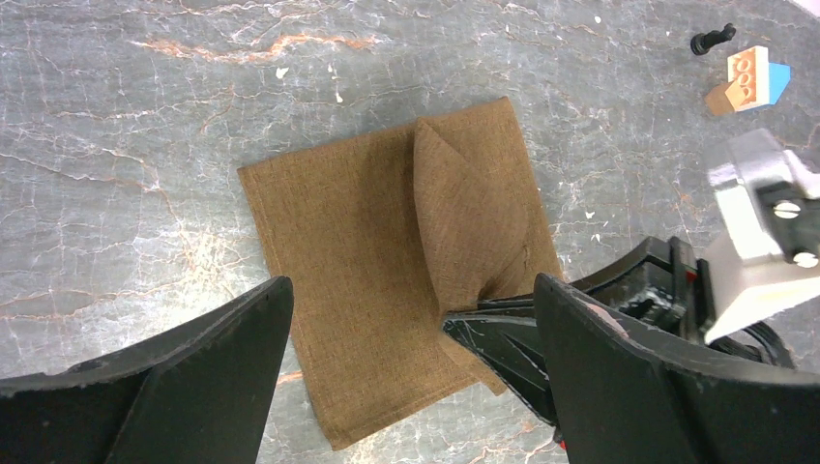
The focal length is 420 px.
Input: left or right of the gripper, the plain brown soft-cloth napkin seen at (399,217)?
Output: left
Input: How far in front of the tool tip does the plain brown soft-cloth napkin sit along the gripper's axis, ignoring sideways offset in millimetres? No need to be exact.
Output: 155
